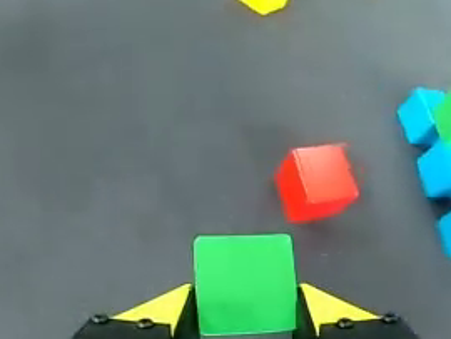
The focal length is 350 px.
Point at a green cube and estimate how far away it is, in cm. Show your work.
Location: (244, 273)
Opposite edges: (194, 286), (296, 283)
Apparent span = √((296 − 194)² + (286 − 283)²) = 102 px
Physical span ≈ 2.8 cm
Distance from the camera = focal length × physical span ÷ apparent span = 350 × 2.8 ÷ 102 = 9.6 cm
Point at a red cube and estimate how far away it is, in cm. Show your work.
Location: (316, 181)
Opposite edges: (279, 193), (350, 170)
Apparent span = √((350 − 279)² + (193 − 170)²) = 75 px
Physical span ≈ 3.9 cm
Distance from the camera = focal length × physical span ÷ apparent span = 350 × 3.9 ÷ 75 = 18.2 cm
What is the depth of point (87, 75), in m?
0.196
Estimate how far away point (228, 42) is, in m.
0.240
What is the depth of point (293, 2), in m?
0.288
